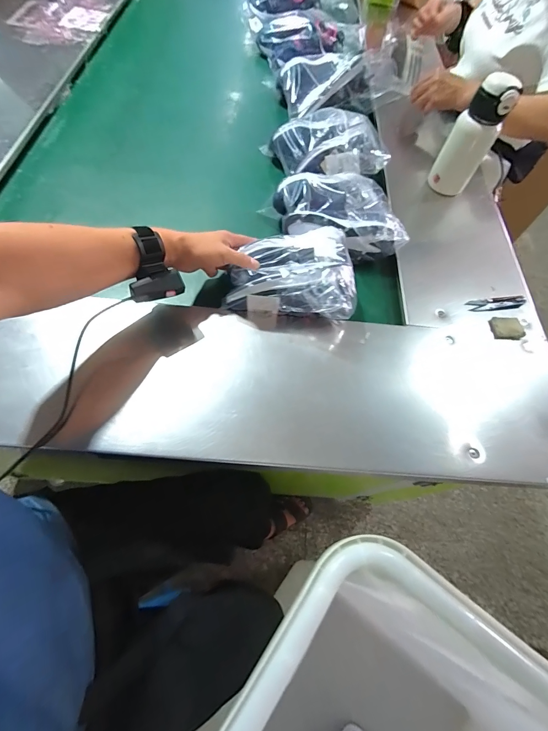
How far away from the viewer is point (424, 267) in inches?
44.49

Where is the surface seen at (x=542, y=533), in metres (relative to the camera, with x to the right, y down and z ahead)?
(0.886, 0.555, 1.068)

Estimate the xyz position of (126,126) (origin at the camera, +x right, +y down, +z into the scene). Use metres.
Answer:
(-0.365, -0.592, 0.801)

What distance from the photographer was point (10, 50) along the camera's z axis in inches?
32.50

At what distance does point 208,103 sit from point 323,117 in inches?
14.73

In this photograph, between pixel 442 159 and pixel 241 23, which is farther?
pixel 241 23

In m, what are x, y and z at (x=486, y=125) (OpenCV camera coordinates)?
(0.392, -0.443, 0.595)

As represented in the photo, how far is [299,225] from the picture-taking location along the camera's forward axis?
593 millimetres

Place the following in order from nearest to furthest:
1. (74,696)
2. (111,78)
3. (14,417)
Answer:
(74,696) → (14,417) → (111,78)

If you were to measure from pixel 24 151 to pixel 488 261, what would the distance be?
4.115 ft

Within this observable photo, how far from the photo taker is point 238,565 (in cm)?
99.5

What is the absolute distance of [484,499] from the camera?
111.7cm

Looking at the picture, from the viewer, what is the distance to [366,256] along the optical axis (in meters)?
0.629

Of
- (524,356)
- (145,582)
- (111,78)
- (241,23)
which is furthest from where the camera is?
(241,23)

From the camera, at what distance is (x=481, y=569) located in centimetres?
101.4

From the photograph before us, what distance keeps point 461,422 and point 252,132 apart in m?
0.850

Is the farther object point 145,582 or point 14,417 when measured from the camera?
point 145,582

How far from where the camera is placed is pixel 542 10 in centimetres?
66.5

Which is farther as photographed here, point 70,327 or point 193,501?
point 193,501

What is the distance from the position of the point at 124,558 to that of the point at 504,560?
45.71 inches

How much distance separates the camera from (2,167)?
2.141 ft

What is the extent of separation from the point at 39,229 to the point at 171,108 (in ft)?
2.417

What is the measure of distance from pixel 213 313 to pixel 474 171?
0.639m
